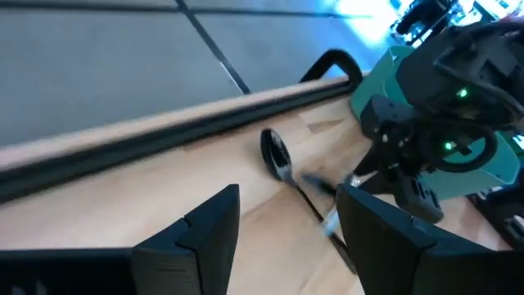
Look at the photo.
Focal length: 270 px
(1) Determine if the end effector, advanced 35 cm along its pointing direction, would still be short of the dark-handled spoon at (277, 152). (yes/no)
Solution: no
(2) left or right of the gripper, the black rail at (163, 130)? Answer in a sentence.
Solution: For alignment with the black rail at (163, 130), the direction of travel is left.
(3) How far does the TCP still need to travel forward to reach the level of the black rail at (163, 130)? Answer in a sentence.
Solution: The axial distance from the jaws to the black rail at (163, 130) is 0.164 m.
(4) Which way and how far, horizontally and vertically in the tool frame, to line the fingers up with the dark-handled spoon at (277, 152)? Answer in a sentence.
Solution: The sideways and vertical offset from the gripper's axis to the dark-handled spoon at (277, 152) is 0.004 m right and 0.056 m down.
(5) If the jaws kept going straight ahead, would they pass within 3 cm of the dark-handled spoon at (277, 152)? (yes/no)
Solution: no
